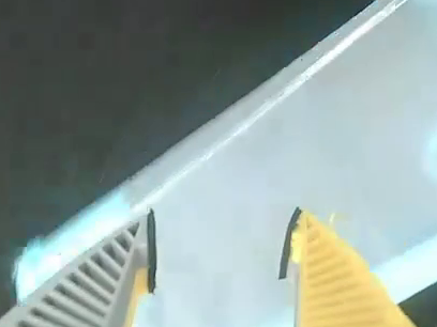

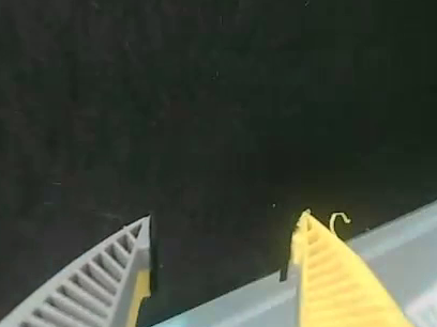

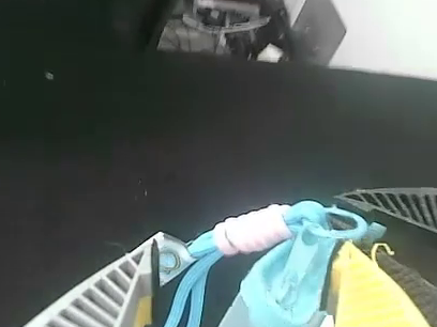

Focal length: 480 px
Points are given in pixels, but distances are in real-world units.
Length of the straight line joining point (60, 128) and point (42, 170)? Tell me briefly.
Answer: It comes to 4.7 centimetres.
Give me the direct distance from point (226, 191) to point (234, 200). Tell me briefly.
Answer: It's about 1.3 centimetres.
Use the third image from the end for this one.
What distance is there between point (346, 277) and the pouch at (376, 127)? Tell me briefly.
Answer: They're about 12.2 centimetres apart.
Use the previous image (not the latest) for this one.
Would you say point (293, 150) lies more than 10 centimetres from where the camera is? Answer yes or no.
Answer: Yes.
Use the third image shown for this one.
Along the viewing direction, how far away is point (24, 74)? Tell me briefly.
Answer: Roughly 49.6 centimetres.
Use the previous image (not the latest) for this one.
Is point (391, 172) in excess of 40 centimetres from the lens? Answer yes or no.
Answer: No.
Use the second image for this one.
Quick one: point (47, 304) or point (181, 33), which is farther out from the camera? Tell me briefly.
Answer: It would be point (181, 33).
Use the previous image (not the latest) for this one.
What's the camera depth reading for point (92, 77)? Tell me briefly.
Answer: It's roughly 24.1 centimetres from the lens.
